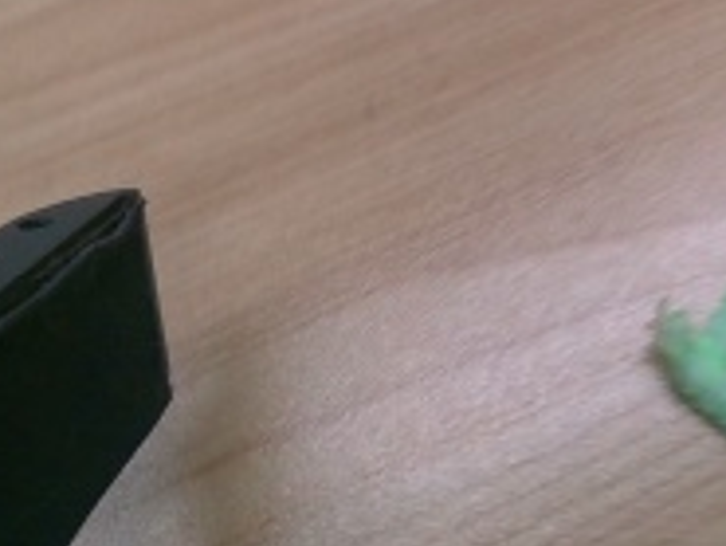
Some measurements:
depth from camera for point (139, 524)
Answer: 10.6 centimetres.
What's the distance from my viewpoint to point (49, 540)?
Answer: 7.5 centimetres.
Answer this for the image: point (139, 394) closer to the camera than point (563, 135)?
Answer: Yes.
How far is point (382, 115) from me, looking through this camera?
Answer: 12.0 centimetres.
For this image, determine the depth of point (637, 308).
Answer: 10.4 centimetres.
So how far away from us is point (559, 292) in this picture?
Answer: 10.6 centimetres.
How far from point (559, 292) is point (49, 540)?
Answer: 6.1 centimetres.
